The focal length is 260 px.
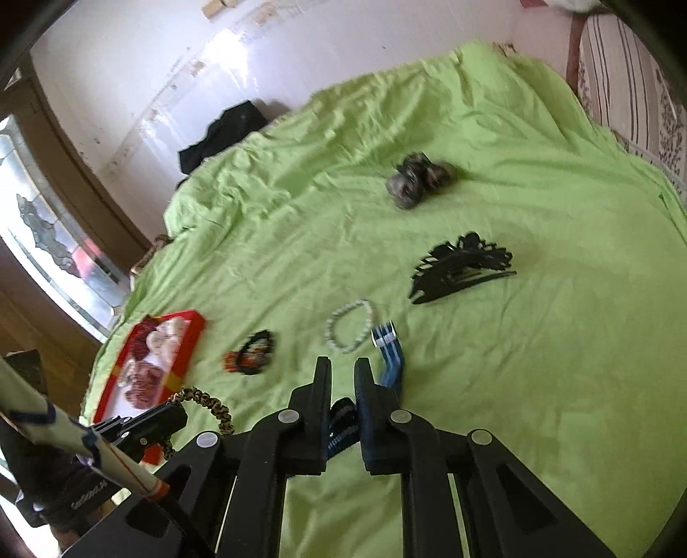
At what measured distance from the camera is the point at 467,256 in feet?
0.731

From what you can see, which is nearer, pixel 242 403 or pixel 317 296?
pixel 242 403

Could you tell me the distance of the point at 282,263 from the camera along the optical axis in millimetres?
402

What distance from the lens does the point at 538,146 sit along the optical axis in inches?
9.76

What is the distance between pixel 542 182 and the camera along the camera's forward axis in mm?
245

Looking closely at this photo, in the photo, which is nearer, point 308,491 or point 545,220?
point 308,491

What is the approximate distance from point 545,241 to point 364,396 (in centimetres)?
25.9

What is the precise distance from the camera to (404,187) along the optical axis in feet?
1.154

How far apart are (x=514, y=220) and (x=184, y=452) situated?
34.3cm

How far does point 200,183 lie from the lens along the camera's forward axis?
0.619 meters

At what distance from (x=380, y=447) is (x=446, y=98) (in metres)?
0.522

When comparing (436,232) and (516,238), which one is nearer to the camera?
(516,238)

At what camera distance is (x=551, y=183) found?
0.235 m

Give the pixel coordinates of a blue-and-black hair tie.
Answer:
(344, 422)

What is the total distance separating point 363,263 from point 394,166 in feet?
0.741

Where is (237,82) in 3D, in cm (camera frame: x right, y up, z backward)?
(-32.8, 68.8, -59.1)

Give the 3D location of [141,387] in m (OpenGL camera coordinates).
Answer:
(-0.313, -0.145, -0.313)

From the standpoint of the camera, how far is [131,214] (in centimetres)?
102.0
